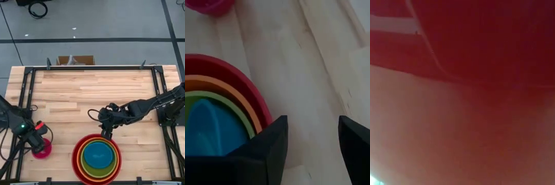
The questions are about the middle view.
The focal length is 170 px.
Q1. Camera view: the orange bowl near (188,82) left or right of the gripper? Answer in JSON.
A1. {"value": "left"}

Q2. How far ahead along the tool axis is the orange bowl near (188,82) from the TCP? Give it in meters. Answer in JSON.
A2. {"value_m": 0.118}

